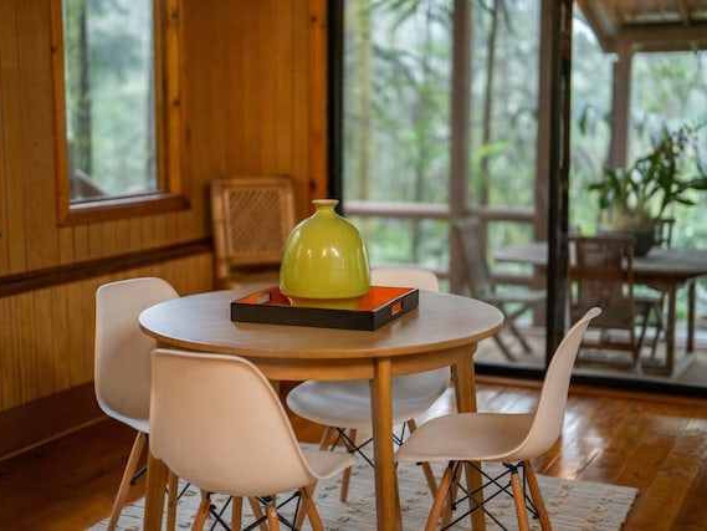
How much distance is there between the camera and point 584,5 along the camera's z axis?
16.0 feet

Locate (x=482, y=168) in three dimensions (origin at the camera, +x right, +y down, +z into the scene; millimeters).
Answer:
(629, -472, 5186)

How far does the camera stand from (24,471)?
3825mm

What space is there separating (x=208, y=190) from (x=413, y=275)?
1.85m

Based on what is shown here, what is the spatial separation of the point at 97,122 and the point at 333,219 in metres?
2.06

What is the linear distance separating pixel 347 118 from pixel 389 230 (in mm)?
608

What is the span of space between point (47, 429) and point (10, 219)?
856 millimetres

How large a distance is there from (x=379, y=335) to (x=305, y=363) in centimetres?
22

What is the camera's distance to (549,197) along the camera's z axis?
500 centimetres

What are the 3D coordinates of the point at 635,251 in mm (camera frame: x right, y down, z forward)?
(1291, -63, 4880)

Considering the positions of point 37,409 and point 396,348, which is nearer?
point 396,348

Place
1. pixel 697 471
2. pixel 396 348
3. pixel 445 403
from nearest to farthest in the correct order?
pixel 396 348, pixel 697 471, pixel 445 403

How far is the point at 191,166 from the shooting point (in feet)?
16.4

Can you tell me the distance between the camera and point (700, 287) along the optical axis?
4784mm

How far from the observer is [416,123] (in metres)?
5.28

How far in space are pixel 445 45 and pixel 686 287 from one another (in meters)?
1.61

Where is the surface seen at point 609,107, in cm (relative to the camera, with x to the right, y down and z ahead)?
(117, -72, 487)

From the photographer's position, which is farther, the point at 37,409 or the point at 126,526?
the point at 37,409

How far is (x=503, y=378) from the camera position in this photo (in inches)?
203

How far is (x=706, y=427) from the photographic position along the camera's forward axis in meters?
4.45

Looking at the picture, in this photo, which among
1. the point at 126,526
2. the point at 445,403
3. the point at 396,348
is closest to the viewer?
the point at 396,348

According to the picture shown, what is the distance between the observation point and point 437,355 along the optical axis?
273 cm

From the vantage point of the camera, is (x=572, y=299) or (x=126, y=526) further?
(x=572, y=299)
